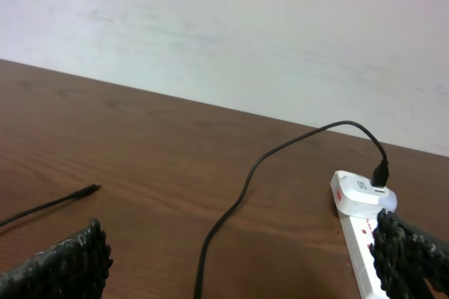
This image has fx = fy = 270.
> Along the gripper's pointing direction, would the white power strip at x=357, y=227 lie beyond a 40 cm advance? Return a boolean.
false
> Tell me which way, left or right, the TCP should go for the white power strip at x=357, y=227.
right
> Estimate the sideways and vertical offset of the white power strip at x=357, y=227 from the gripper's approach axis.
right by 14.6 cm / down by 14.8 cm
